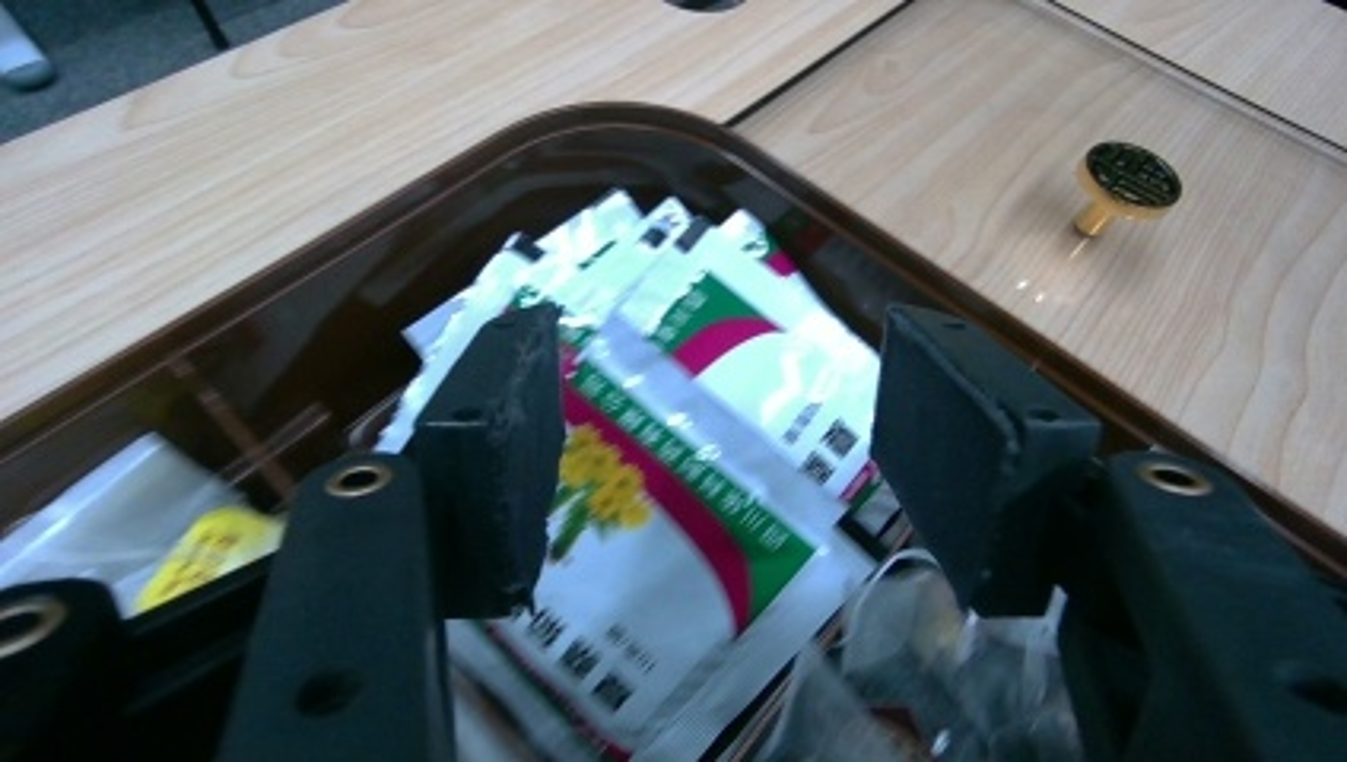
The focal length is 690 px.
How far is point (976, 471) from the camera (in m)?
0.081
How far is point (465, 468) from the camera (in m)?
0.076
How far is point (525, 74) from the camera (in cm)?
27.5
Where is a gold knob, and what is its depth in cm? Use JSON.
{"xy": [1129, 179], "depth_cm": 23.0}
